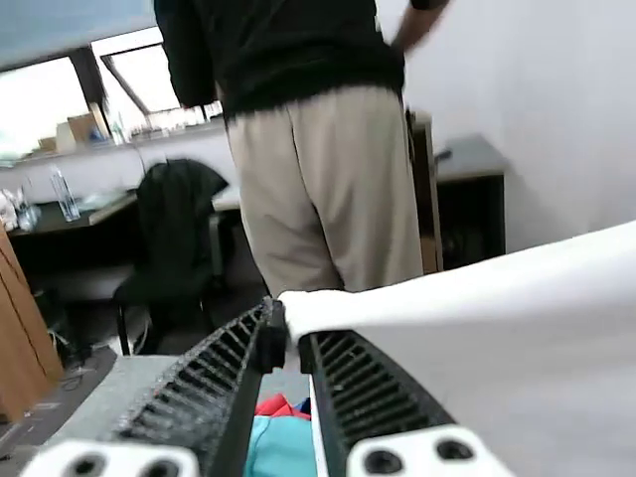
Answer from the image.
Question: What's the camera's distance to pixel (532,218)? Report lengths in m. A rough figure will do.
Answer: 1.77

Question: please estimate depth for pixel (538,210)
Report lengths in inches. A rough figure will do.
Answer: 68

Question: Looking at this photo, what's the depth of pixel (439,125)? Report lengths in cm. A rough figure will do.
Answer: 195

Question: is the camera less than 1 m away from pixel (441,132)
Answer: No

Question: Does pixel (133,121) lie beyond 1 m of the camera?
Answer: Yes

